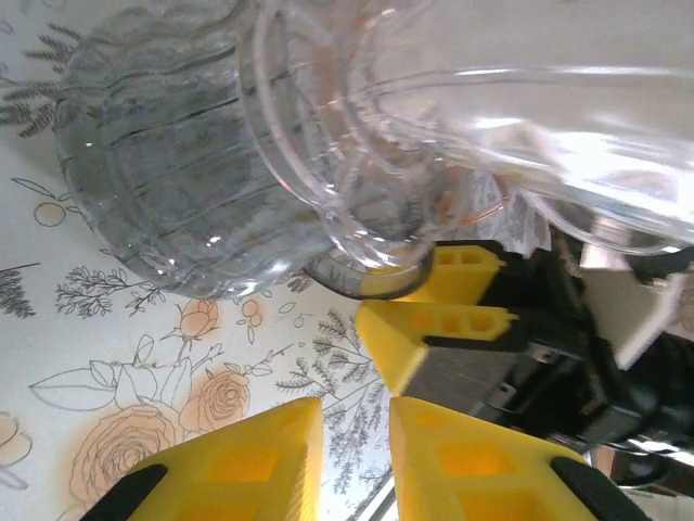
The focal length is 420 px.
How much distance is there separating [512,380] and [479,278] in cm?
4.9

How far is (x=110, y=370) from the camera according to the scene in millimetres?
148

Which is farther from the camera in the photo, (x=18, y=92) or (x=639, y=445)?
(x=639, y=445)

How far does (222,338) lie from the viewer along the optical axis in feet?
0.605

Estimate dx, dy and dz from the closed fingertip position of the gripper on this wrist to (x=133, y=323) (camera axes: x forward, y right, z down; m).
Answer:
(0.062, -0.082, -0.011)

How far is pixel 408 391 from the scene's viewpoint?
0.574ft

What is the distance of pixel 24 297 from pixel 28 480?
56mm

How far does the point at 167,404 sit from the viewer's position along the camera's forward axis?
0.538ft

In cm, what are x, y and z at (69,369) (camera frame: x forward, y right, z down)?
(13.9, -9.3, 3.6)

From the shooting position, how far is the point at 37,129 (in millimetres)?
134

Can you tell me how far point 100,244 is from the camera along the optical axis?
0.484 ft

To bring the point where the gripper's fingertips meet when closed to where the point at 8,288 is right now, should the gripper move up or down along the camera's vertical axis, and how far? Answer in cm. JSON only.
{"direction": "up", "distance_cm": 2.6}

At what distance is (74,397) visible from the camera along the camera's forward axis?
0.139m

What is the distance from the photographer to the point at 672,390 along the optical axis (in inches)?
6.87

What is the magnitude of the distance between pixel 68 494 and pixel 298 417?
111 millimetres

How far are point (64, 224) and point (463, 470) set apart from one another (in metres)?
0.142

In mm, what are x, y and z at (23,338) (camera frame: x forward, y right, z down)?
(129, -101, 24)

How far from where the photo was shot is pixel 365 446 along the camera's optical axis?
26.0cm

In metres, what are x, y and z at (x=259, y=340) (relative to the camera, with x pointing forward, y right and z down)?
(0.201, -0.043, 0.037)

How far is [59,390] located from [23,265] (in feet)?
0.137

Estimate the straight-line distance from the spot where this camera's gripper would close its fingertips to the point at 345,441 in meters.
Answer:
0.167

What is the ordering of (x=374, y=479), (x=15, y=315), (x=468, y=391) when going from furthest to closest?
1. (x=374, y=479)
2. (x=468, y=391)
3. (x=15, y=315)

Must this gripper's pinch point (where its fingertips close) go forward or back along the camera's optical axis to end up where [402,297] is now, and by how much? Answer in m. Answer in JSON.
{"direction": "forward", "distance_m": 0.094}

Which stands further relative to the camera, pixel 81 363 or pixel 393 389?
pixel 393 389

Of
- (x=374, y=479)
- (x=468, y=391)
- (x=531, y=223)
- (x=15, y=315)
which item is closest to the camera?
(x=15, y=315)

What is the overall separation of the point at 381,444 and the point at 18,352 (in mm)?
209

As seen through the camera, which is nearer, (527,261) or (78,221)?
(78,221)
